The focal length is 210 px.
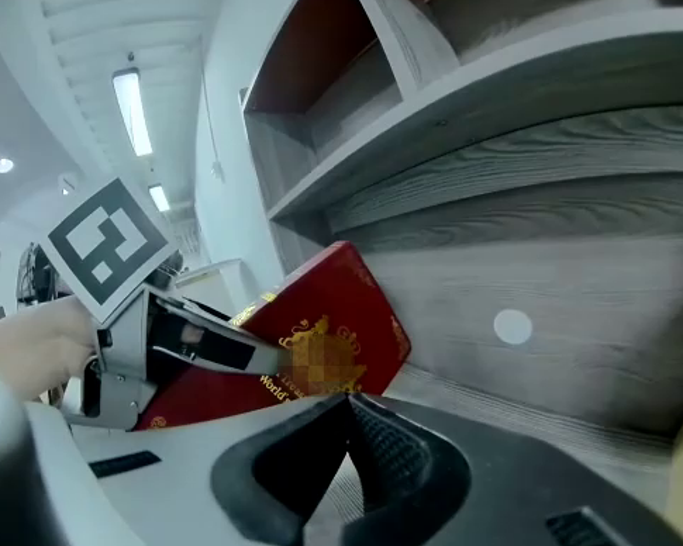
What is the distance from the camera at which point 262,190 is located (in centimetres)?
34.6

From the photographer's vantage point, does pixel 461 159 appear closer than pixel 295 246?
Yes

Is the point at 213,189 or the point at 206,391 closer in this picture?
the point at 206,391

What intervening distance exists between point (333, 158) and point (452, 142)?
11.2 cm

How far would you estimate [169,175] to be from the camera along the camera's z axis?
2.306m

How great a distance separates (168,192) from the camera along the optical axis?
2457 millimetres

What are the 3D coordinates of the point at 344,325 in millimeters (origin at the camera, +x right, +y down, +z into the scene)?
(3, 54, 211)

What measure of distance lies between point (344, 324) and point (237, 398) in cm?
11.9

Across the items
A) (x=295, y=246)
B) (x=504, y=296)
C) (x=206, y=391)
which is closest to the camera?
(x=206, y=391)

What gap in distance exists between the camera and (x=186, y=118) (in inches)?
62.46

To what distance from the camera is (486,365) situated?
9.98 inches

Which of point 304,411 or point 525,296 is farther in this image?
point 525,296

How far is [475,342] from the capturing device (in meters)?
0.262

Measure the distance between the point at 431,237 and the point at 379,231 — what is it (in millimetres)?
94

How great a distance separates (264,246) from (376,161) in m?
0.758

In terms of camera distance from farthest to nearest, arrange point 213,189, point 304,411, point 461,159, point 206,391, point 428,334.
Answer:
point 213,189
point 428,334
point 461,159
point 206,391
point 304,411

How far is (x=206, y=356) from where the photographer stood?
12.5 cm

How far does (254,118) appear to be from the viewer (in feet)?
1.085

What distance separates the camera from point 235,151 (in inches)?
31.98

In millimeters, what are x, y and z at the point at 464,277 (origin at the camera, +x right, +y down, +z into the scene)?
(160, 5, 253)

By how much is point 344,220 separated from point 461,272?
0.217 meters

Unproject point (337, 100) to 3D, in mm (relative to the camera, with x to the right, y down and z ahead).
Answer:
(-11, -295, 310)

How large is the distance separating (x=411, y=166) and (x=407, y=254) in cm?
12.8
